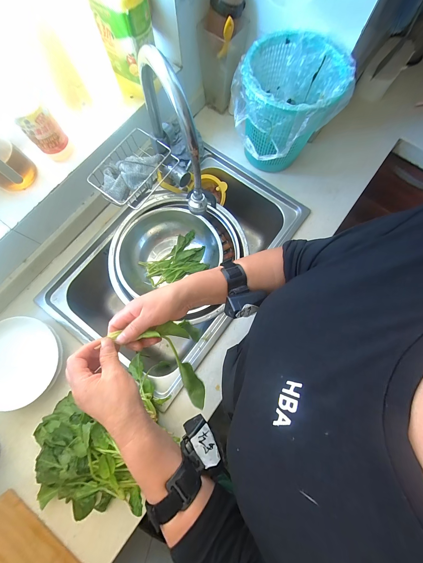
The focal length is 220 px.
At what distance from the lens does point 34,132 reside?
44.1 cm

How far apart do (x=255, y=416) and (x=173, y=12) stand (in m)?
0.791

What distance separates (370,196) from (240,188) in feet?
2.072

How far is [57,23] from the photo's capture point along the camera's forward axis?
16.10 inches

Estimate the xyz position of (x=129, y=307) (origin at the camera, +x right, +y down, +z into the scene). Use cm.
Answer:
(-11.9, 3.7, 31.7)

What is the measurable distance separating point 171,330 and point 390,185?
1084 millimetres

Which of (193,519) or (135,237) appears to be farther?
(135,237)

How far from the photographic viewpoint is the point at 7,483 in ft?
1.595

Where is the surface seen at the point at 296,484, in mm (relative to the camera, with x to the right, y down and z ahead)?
(68, 162, 174)

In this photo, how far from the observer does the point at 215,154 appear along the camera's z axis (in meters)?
0.684

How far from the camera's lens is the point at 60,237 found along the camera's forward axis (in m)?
0.586

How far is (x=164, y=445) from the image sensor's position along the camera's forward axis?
259 mm

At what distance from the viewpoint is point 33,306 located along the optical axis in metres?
0.581

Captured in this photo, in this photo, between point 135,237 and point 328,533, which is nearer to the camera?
point 328,533

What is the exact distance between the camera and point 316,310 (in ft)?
0.761

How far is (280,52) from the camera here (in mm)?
523

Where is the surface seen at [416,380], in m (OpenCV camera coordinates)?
(0.133, 0.064, 0.141)

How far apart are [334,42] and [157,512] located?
882 millimetres

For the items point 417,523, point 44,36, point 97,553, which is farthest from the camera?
point 97,553

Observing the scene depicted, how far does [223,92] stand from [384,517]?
855 mm

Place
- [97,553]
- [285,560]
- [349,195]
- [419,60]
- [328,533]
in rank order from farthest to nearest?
1. [419,60]
2. [349,195]
3. [97,553]
4. [285,560]
5. [328,533]

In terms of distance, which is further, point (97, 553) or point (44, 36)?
point (97, 553)

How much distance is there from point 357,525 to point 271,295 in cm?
22.3
